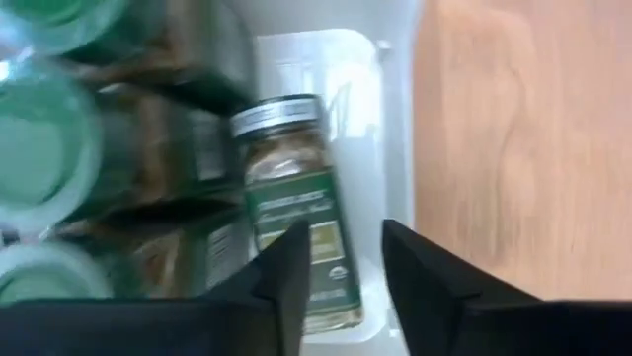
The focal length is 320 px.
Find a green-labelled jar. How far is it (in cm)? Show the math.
Location: (69, 154)
Edge pixels: (69, 77), (69, 221)
Apparent size = 221 - 77 = 144 px
True size ~ 3.5 cm
Depth = focal length * true size / apparent size = 320 * 3.5 / 144 = 7.8 cm
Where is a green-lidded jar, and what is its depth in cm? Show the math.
Location: (290, 174)
Edge pixels: (253, 224), (341, 206)
Apparent size = sqrt((341 - 253)**2 + (224 - 206)**2) = 90 px
True size ~ 3.9 cm
Depth = focal length * true size / apparent size = 320 * 3.9 / 90 = 13.9 cm
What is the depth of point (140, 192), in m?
0.10
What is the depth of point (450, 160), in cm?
17.4
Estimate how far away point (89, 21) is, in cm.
7.6
